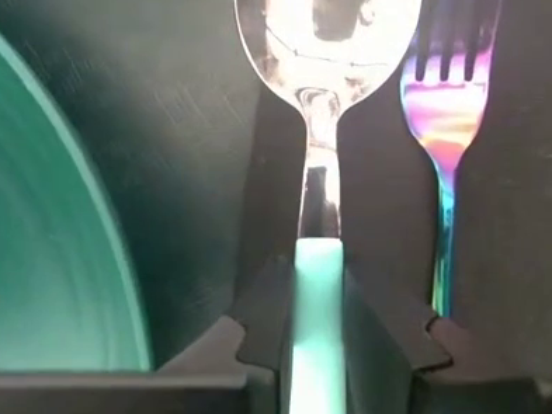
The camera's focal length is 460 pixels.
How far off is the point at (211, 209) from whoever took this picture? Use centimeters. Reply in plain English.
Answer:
Measured from the camera, the point at (211, 209) is 13.2 centimeters away.
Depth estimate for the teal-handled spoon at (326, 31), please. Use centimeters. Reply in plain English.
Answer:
The distance from the camera to the teal-handled spoon at (326, 31) is 10.0 centimeters.
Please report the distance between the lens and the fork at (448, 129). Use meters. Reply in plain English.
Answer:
In this image, the depth of the fork at (448, 129) is roughly 0.122 meters.
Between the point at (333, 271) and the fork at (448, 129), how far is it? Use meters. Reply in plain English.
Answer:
Going straight from the fork at (448, 129) to the point at (333, 271) covers 0.054 meters.
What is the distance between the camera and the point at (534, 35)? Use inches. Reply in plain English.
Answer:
The point at (534, 35) is at a depth of 4.6 inches.
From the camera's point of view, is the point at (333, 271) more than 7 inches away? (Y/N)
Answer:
N
